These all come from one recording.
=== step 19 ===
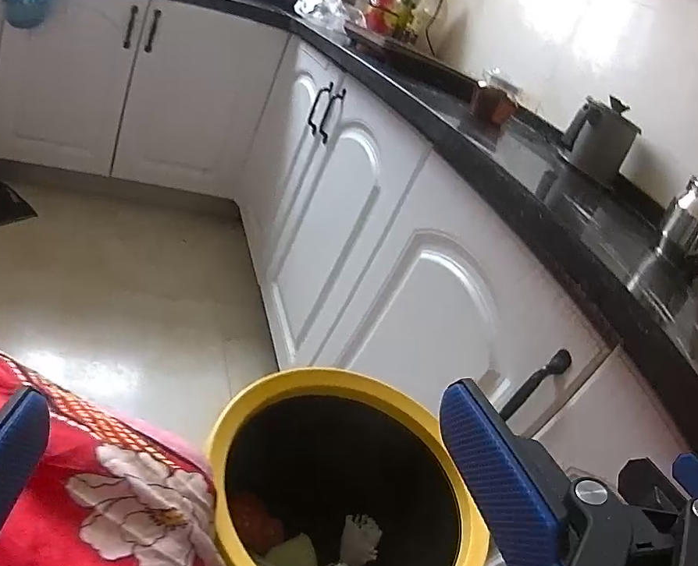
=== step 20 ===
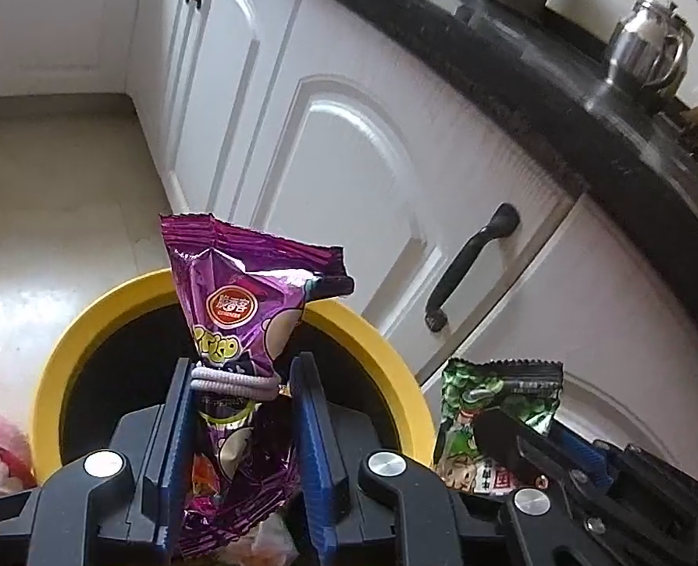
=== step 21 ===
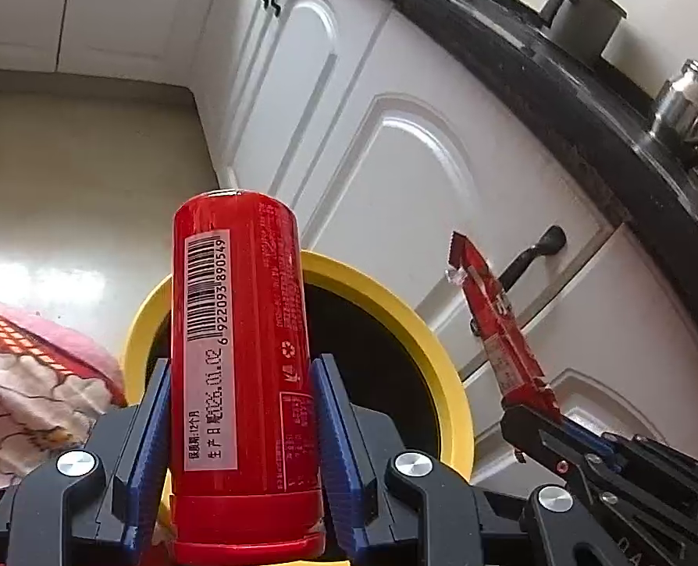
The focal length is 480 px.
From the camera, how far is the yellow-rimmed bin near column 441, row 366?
0.403 m
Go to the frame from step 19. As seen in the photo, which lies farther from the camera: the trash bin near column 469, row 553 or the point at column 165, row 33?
The point at column 165, row 33
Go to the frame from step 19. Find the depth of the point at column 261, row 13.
1.189 m
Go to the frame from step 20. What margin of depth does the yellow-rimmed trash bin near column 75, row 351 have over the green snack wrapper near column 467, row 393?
0.075 m
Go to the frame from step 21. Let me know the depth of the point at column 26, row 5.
0.919 m
